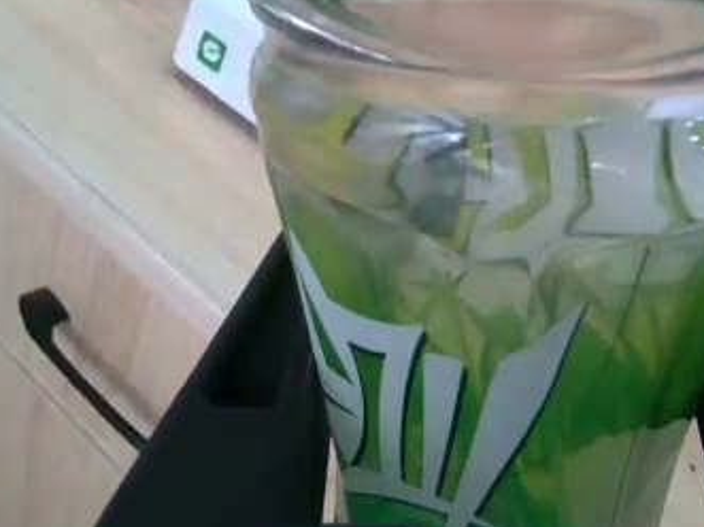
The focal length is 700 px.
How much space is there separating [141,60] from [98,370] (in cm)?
17.0

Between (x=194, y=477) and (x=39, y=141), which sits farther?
(x=39, y=141)

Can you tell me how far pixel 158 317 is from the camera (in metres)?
0.31

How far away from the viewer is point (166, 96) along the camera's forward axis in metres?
0.39

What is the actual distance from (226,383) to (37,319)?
302 mm

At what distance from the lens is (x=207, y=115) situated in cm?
38.4

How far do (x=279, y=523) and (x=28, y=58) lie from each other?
0.36m

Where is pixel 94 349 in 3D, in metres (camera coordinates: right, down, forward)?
(-0.119, 0.040, 0.355)

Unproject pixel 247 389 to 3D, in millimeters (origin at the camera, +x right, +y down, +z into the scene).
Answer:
(-13, 16, 92)

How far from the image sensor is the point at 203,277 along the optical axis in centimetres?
29.7

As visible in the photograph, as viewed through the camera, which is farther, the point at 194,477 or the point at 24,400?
the point at 24,400

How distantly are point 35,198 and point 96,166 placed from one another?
0.03m

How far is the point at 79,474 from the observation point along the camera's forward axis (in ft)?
1.40

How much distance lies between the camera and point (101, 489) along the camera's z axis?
41.9 centimetres

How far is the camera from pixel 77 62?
0.39 meters

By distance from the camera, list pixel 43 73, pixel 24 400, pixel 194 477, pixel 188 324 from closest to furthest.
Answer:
pixel 194 477
pixel 188 324
pixel 43 73
pixel 24 400

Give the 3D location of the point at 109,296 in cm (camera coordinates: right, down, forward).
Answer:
(-10.5, 1.4, 33.0)

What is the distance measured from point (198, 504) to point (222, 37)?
331mm

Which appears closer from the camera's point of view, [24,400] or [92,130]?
[92,130]

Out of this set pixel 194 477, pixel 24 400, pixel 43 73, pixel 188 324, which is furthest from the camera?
pixel 24 400

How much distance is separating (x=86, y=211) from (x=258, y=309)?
0.24 meters

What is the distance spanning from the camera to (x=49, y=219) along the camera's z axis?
33.8 centimetres

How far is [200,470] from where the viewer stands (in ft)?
0.26
